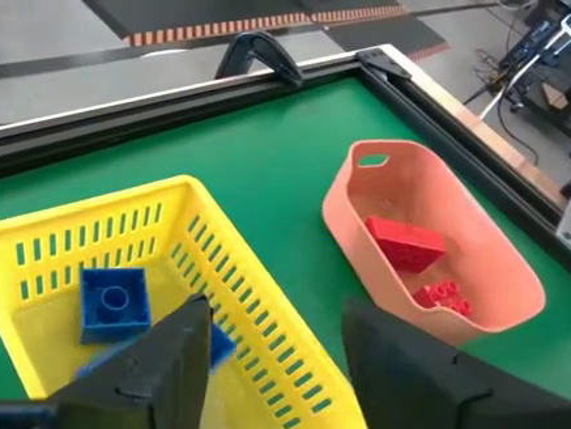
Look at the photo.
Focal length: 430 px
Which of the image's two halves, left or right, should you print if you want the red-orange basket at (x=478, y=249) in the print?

right

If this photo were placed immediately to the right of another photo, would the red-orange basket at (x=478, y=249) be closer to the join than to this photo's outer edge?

no

